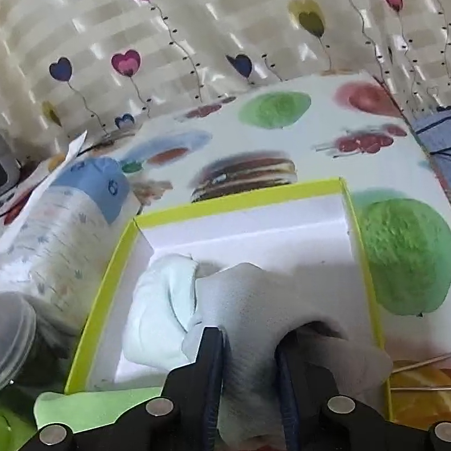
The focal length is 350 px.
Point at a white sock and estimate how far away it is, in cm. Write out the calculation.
Position in the image: (163, 302)
Opposite edges: (153, 367), (168, 255)
Apparent size = sqrt((168 - 153)^2 + (367 - 255)^2) = 113 px
Actual size ≈ 5.7 cm
Depth = focal length * actual size / apparent size = 350 * 5.7 / 113 = 17.7 cm
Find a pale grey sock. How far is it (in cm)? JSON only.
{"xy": [248, 302], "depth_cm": 12.1}
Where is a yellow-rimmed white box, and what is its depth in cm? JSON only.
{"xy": [248, 222], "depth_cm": 23.5}
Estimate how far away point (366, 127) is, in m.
0.297
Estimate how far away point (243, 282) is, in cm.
13.1
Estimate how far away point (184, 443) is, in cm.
6.9
